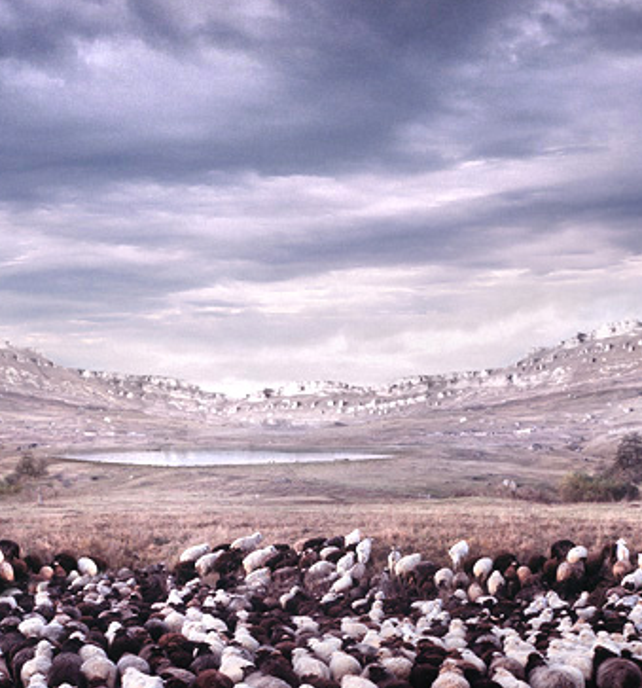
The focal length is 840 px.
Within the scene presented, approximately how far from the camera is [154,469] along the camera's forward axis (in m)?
44.4

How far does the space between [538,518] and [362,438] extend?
32363mm

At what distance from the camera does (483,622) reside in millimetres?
17421

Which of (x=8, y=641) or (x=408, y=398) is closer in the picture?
(x=8, y=641)

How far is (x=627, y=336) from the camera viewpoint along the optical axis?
198 feet

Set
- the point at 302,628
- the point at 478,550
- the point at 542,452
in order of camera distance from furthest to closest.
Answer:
1. the point at 542,452
2. the point at 478,550
3. the point at 302,628

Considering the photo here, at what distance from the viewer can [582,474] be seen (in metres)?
38.9

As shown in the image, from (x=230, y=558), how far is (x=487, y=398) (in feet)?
139

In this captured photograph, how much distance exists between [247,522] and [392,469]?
51.0 ft

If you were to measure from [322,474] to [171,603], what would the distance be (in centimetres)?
2479

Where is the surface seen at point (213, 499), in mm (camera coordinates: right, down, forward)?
(-4765, 6932, 36571)

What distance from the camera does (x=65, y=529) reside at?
29.7 meters

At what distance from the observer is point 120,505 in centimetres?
3522

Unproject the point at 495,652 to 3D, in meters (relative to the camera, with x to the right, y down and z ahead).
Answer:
(3.04, 5.47, 14.73)

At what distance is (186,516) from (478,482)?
606 inches

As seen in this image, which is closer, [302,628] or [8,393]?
[302,628]

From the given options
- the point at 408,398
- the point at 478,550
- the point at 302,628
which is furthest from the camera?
the point at 408,398

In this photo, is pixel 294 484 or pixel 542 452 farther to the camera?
pixel 542 452

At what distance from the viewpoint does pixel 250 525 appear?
2948 cm

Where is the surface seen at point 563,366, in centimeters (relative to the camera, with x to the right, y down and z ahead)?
(1806, 194, 6371)

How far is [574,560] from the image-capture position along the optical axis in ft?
75.2

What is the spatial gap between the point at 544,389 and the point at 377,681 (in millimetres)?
51436

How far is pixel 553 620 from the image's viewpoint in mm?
17862
